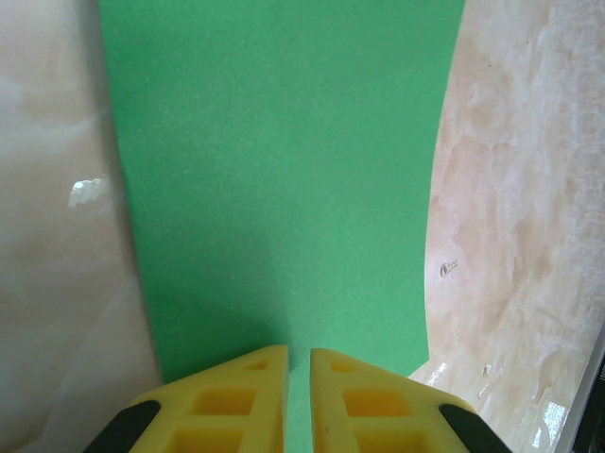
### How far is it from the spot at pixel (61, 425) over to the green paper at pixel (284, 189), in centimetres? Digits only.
6.5

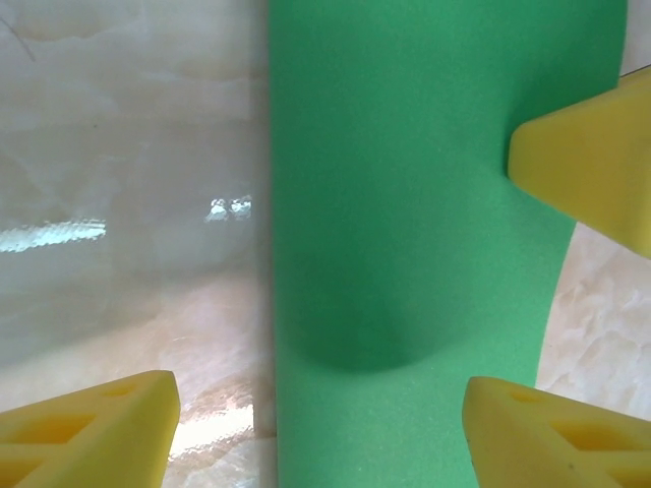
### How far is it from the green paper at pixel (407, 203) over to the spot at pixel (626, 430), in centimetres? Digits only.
6.8

